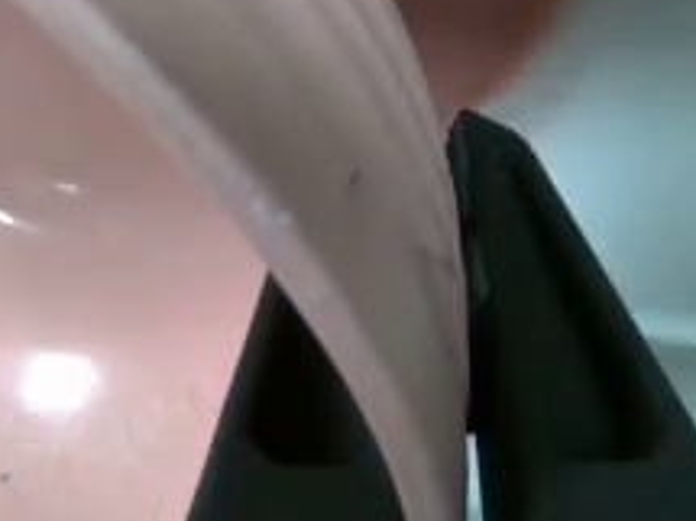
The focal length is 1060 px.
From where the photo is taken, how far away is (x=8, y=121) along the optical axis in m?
0.139

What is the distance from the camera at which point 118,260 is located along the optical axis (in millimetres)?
146

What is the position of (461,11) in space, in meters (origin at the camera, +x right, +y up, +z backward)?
(0.032, 0.070, -0.295)

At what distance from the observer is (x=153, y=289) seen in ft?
0.475

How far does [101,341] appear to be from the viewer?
150 mm

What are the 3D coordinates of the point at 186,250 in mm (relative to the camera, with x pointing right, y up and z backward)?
(-21, 1, -141)

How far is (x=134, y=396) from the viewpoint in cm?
14.8

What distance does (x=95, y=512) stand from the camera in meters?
0.147

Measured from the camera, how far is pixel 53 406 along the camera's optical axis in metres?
0.151

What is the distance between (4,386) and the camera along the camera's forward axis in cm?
15.2

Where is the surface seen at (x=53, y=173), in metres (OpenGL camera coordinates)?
(-0.040, 0.012, -0.143)

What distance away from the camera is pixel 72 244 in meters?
0.147
